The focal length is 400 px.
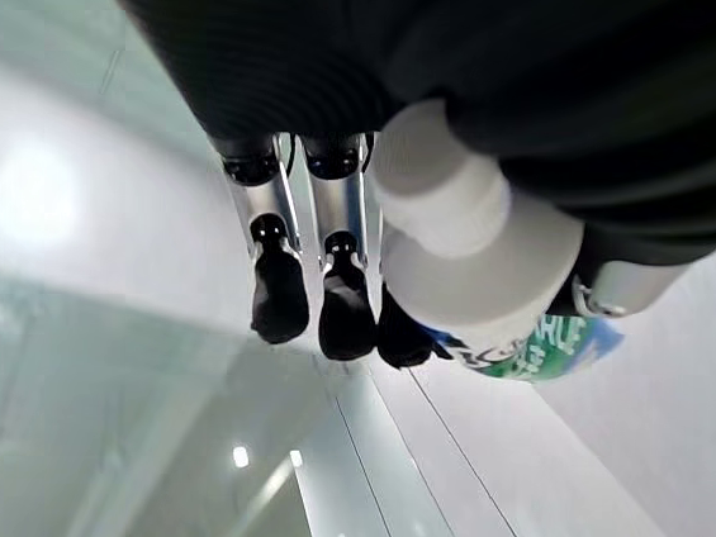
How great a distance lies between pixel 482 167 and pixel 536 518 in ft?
3.996

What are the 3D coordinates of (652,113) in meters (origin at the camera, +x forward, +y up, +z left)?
(0.046, 0.018, -0.034)

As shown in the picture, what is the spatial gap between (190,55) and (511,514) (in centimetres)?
126.4

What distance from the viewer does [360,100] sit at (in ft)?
0.235

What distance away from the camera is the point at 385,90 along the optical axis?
0.222ft

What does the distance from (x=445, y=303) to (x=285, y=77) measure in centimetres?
5.2

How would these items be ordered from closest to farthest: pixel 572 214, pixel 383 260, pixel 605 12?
pixel 605 12 → pixel 572 214 → pixel 383 260

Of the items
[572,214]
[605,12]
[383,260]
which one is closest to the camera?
[605,12]

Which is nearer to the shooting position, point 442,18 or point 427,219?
point 442,18

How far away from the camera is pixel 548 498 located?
98.4 cm

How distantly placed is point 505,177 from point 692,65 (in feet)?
0.086

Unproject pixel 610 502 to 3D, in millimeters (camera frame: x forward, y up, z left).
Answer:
(908, -575, -619)

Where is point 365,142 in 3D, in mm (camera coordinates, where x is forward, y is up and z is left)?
(121, 37, -2)

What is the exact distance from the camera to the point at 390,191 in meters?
0.068

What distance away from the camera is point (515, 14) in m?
0.046

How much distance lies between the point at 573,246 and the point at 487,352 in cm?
4.0

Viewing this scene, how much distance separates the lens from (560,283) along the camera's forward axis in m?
0.075

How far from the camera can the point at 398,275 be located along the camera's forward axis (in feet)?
0.306

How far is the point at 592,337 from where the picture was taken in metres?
0.139

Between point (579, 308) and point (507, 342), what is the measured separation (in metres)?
0.027

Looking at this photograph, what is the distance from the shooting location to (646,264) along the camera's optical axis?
0.082 meters

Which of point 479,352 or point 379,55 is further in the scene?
point 479,352

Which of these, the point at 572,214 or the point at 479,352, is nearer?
the point at 572,214
